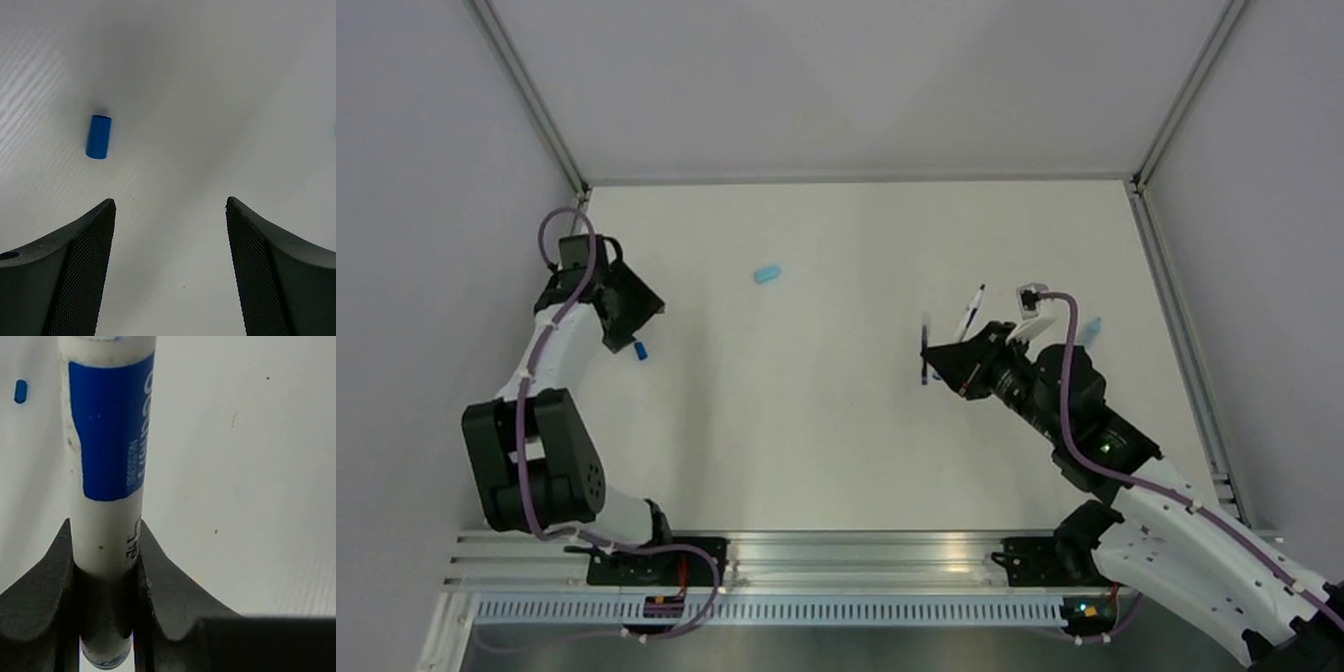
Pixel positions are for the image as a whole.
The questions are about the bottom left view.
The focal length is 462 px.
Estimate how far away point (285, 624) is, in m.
0.034
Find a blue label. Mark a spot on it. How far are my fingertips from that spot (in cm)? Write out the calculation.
Where the fingertips would meet: at (107, 530), depth ≈ 14.9 cm
Blue label: at (111, 441), depth ≈ 7.5 cm
Forward = object depth − fingertip depth = 7.5 − 14.9 = -7.4 cm
Right of the fingertips ≈ 0.2 cm
Down from the fingertips ≈ -2.5 cm
Total distance = √(forward² + right² + down²) = √((-7.4)² + 0.2² + (-2.5)²) = 7.8 cm
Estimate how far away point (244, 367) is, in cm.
40.9
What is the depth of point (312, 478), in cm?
33.5
